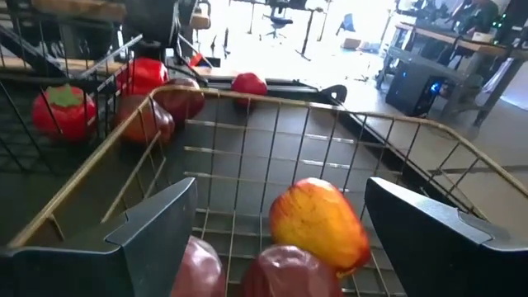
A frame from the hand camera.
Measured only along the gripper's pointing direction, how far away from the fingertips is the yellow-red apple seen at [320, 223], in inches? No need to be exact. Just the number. 3
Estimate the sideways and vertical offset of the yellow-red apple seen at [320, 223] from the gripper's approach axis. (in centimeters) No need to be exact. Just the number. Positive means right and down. +3, +7
